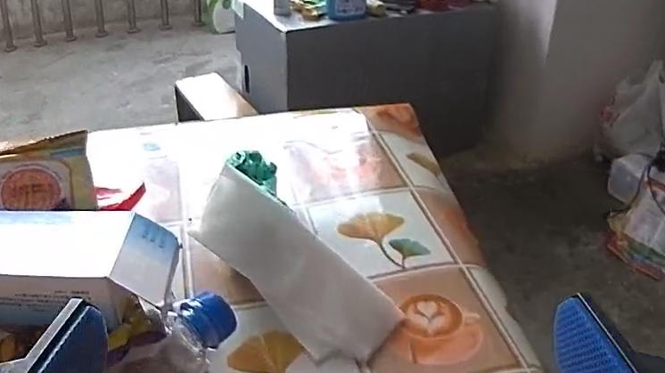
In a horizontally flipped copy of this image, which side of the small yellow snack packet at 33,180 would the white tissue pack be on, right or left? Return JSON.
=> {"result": "left"}
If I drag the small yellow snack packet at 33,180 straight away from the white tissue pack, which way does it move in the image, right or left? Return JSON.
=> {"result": "left"}
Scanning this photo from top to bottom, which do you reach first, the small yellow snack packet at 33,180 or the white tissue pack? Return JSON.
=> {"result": "the small yellow snack packet"}
